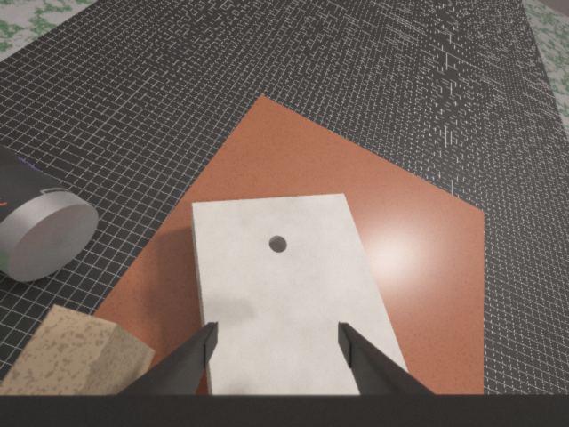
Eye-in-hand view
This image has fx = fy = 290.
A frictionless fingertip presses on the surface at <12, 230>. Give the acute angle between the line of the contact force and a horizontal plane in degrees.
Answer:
69
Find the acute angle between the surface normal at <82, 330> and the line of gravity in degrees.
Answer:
0
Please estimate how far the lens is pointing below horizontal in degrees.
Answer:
57
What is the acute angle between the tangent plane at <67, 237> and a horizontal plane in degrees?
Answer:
90
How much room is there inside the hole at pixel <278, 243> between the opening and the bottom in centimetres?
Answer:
1.6
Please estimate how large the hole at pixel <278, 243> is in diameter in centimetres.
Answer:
1.4
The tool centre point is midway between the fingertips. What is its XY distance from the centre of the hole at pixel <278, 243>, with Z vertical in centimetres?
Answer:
7.0
